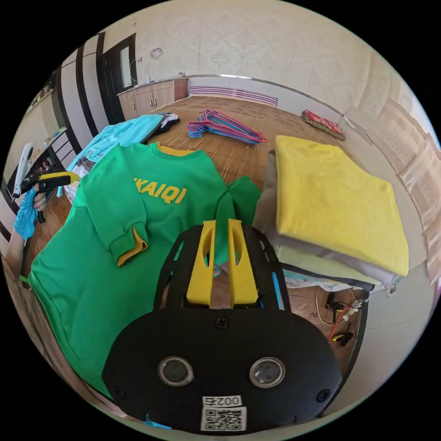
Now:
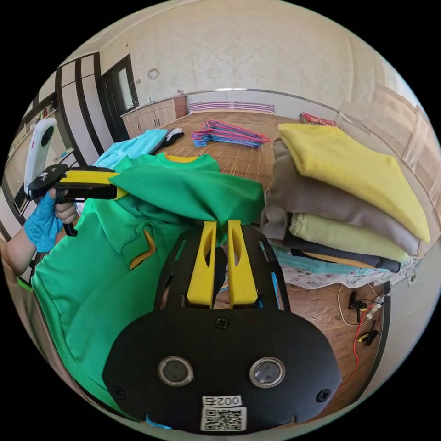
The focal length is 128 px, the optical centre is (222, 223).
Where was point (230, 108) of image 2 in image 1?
[232, 95]
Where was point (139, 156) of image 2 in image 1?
[131, 144]
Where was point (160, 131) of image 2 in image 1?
[155, 116]
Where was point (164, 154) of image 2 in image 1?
[156, 144]
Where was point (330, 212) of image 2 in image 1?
[305, 247]
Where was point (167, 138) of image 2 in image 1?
[162, 125]
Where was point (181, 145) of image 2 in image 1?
[175, 134]
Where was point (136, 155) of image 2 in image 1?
[128, 143]
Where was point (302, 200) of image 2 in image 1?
[279, 236]
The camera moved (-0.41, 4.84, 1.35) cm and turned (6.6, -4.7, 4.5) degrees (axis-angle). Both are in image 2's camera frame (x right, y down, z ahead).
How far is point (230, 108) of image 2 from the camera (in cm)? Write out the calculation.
Same point in image 1: (232, 95)
Lens distortion: too large to triangulate
Depth ≈ 151.9 cm
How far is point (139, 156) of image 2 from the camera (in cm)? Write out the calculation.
Same point in image 1: (131, 144)
Lens distortion: too large to triangulate
Depth ≈ 49.1 cm
